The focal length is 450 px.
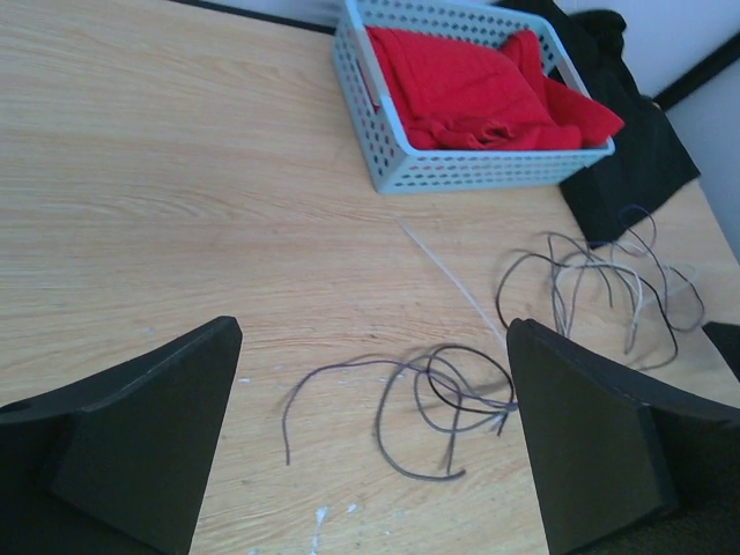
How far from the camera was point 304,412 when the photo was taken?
0.351 meters

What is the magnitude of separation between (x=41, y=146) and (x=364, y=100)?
0.917ft

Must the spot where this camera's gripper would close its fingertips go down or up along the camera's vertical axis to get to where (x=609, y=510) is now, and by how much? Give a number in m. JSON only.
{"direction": "down", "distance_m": 0.025}

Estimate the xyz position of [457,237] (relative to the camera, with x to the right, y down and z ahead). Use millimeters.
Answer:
(92, -44, 483)

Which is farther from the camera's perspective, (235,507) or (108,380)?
(235,507)

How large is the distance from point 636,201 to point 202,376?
0.664 metres

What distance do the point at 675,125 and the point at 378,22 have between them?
0.649m

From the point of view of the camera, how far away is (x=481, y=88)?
509 millimetres

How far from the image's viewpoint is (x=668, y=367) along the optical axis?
0.537 meters

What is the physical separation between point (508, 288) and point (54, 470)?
46.2 centimetres

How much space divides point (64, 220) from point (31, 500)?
336 millimetres

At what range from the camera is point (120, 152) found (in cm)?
37.2

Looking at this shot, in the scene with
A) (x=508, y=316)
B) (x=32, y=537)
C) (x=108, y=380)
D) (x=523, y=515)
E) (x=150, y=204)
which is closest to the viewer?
(x=32, y=537)

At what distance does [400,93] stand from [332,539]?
16.45 inches

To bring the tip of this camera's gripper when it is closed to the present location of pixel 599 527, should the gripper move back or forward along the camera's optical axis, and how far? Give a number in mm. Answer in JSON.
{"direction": "back", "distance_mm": 62}

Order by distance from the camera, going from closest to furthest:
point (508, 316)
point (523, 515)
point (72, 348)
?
1. point (72, 348)
2. point (523, 515)
3. point (508, 316)

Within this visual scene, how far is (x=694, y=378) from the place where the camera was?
548 millimetres

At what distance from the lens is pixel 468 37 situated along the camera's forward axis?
555 mm

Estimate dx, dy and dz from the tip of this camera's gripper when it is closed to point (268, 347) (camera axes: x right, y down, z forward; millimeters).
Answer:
(-74, 37, 210)

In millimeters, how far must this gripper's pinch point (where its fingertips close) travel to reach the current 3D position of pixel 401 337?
266

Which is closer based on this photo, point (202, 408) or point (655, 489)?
point (655, 489)

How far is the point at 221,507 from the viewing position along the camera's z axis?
305 millimetres

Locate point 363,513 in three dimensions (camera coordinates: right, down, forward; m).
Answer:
(-0.005, 0.177, 0.339)

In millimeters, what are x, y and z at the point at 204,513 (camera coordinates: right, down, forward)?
(-111, 157, 300)

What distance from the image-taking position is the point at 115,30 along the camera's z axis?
413 mm

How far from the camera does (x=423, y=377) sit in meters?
0.404

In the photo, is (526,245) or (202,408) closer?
(202,408)
